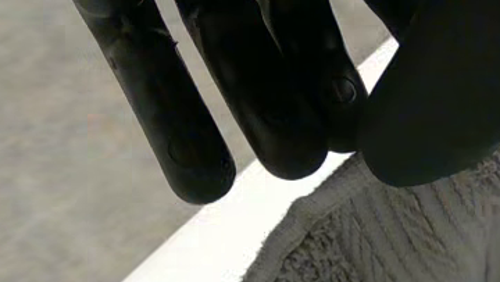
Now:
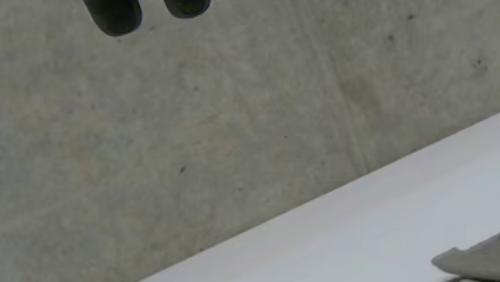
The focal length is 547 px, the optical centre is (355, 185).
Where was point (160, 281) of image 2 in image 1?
[211, 211]
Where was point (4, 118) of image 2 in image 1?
[33, 115]
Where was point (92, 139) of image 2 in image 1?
[112, 110]
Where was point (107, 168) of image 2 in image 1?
[133, 131]
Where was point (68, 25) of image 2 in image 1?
[55, 16]
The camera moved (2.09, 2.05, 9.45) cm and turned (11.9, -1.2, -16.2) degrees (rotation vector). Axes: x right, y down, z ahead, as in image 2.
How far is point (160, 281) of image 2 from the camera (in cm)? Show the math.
In image 1: (211, 211)
Lens distortion: small
Corrected for the turn = (211, 211) rotated by (-11.9, 1.2, 16.2) degrees = (202, 285)
Shift in x = 202 - 160 = 42 px
Pixels from centre = 202 - 355 = -153 px
Depth = (focal length · move right - pixels from centre · move ahead) / shift = (547 · 2.09 - (-153) · 9.45) / 42 = (1143.23 - (-1445.85)) / 42 = 2589.08 / 42 = 61.6 cm
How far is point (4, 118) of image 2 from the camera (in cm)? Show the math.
In image 1: (33, 115)
Lens distortion: small
Corrected for the turn = (33, 115) rotated by (-11.9, 1.2, 16.2) degrees = (70, 145)
Shift in x = 70 - 4 = 66 px
Pixels from centre = 70 - 355 = -285 px
Depth = (focal length · move right - pixels from centre · move ahead) / shift = (547 · 2.09 - (-285) · 9.45) / 66 = (1143.23 - (-2693.25)) / 66 = 3836.48 / 66 = 58.1 cm
